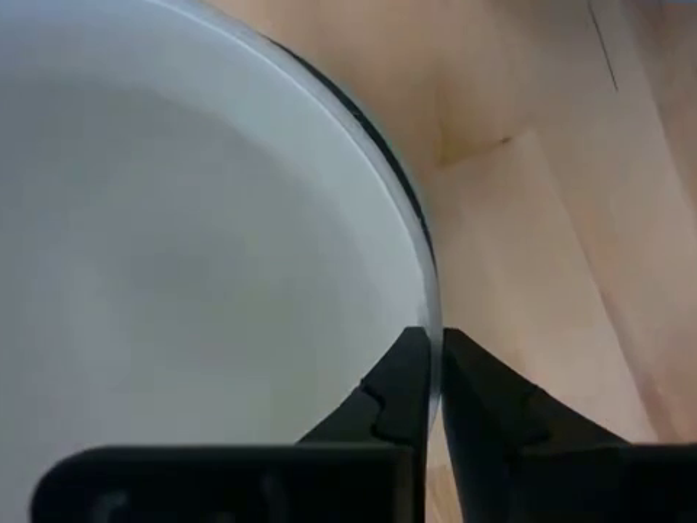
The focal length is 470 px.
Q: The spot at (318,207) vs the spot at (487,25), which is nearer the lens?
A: spot at (318,207)
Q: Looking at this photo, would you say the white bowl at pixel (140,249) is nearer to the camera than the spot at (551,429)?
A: No.
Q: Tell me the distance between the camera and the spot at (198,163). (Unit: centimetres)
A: 13.1
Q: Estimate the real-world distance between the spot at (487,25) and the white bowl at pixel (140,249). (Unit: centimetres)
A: 14.8
